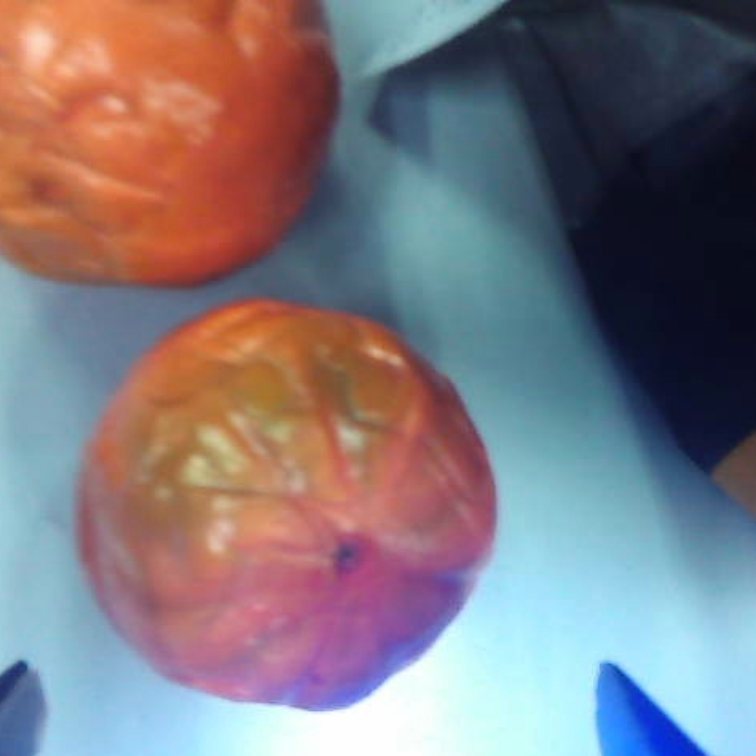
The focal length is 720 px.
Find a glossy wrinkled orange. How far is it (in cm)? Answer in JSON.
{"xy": [287, 511], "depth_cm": 10.7}
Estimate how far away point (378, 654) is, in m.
0.117
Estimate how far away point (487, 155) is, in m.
0.207
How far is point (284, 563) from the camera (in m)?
0.107
